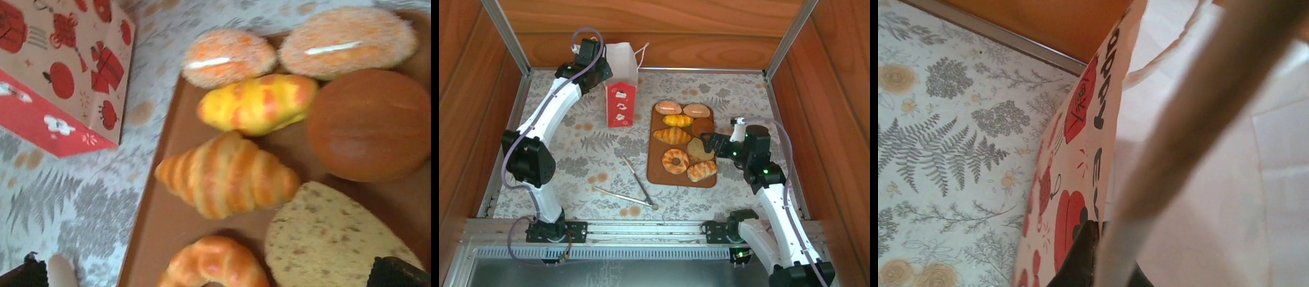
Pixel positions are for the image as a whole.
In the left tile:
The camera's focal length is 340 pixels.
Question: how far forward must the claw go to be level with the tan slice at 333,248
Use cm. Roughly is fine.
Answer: Around 12 cm forward.

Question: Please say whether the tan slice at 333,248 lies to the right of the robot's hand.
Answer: yes

